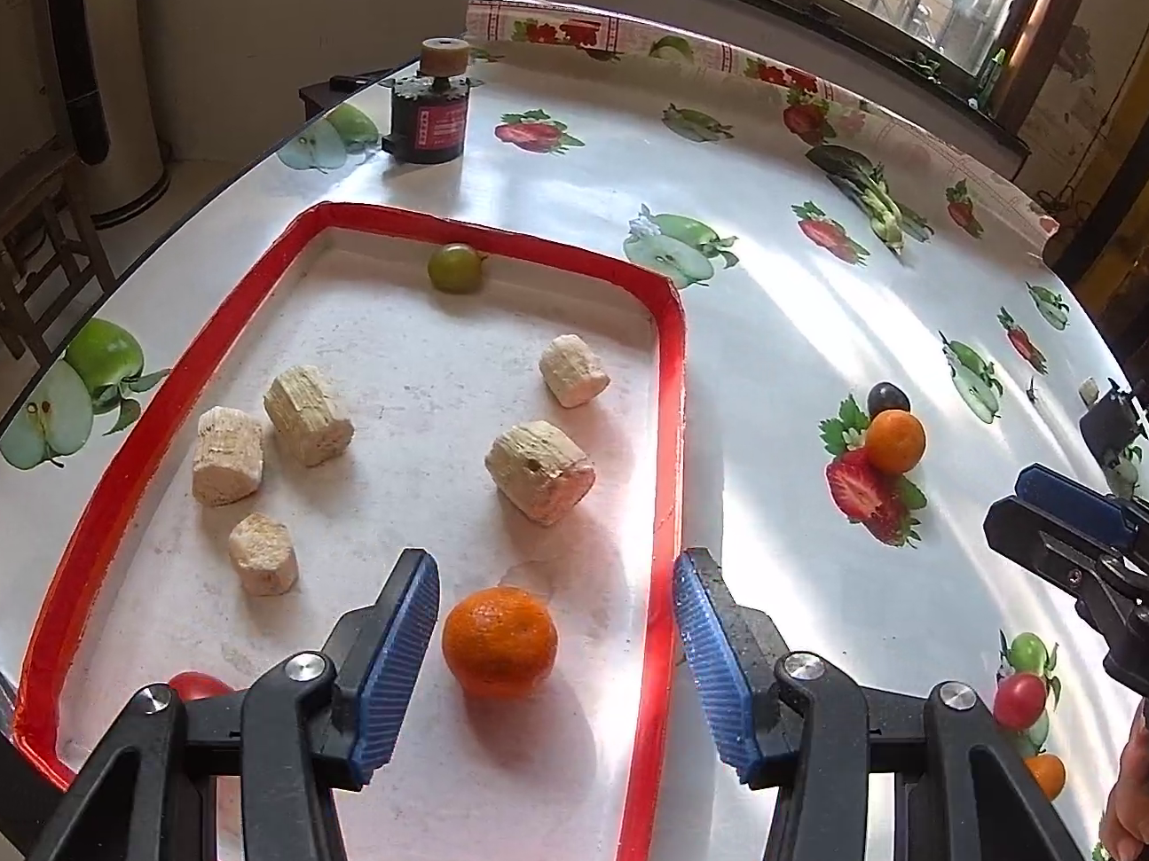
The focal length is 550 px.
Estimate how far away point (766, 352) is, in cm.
30.3
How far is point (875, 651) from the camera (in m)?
0.204
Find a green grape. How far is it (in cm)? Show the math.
Pixel: (453, 269)
Edges: (427, 269), (483, 269)
Size in the image = 483 - 427 = 56 px
True size ~ 2.9 cm
Distance = focal length * true size / size in the image = 550 * 2.9 / 56 = 28.5 cm
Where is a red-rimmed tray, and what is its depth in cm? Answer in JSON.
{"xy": [674, 405], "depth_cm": 23.2}
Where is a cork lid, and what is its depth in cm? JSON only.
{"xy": [444, 58], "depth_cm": 30.6}
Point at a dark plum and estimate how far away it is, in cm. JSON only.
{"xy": [888, 395], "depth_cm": 27.3}
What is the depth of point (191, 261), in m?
0.248
